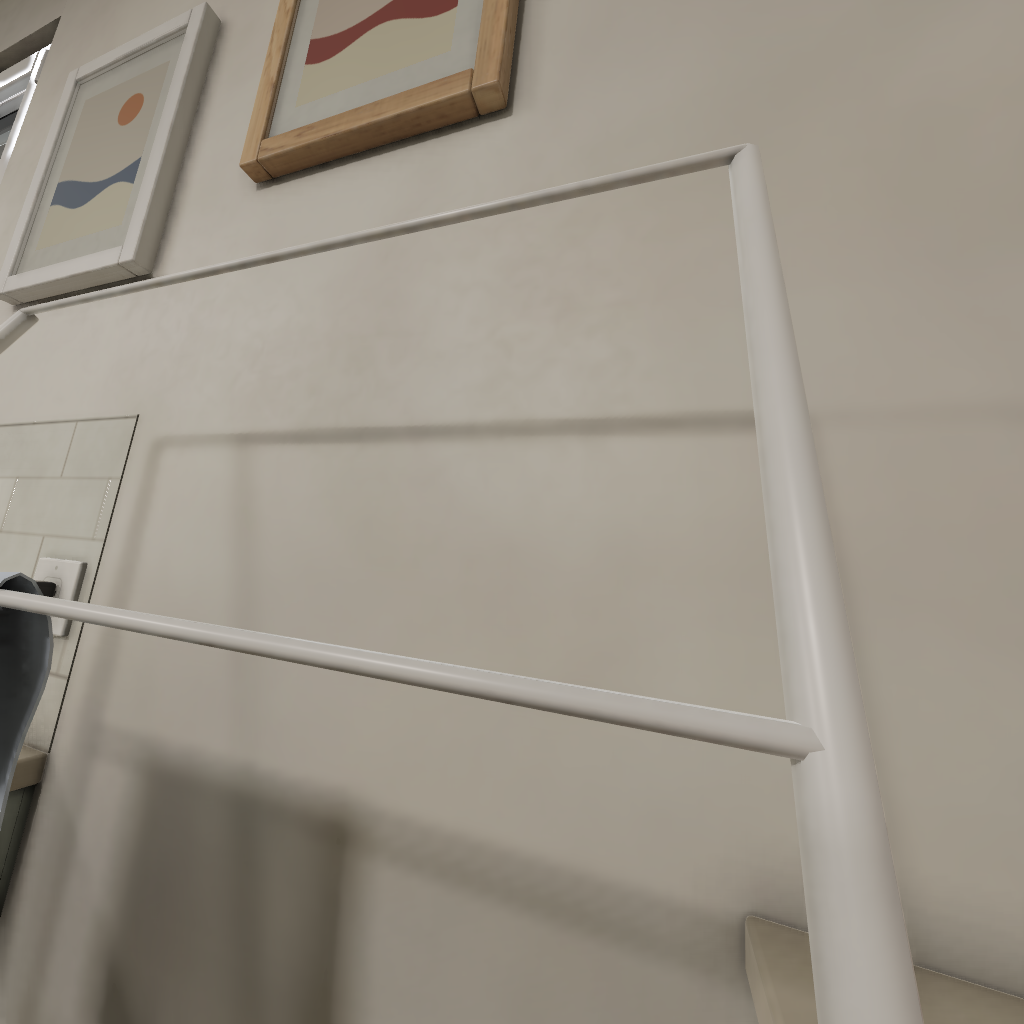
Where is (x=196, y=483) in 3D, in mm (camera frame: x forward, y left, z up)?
(462, 345, 31)

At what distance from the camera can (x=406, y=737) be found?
1.078ft

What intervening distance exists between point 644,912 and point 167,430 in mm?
639

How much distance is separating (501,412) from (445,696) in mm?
233

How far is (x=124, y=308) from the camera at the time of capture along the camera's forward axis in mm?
578

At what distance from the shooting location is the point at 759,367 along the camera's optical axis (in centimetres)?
13.0

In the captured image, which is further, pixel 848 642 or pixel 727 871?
pixel 727 871

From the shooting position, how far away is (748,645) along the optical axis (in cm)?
26.8

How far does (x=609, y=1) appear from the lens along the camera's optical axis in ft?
1.345

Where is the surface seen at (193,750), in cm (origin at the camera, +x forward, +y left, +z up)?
(39.2, 29.5, -22.1)

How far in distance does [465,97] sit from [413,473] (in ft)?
1.248

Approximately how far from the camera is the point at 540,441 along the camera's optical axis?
1.122ft

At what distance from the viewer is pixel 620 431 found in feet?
1.058

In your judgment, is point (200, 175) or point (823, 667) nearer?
point (823, 667)

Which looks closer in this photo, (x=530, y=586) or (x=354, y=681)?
(x=530, y=586)

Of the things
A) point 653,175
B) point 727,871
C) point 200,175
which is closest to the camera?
point 653,175

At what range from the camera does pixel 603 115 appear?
38.6cm

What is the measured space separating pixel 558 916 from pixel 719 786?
13.5cm

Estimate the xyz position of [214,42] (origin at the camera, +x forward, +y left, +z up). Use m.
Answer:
(0.639, 0.450, 0.710)

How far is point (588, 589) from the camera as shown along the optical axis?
30.7cm

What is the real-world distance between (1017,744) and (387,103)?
0.717m

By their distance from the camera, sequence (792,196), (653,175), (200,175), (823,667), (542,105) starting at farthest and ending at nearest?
(200,175) → (542,105) → (792,196) → (653,175) → (823,667)

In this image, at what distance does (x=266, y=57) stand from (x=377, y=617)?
724 mm
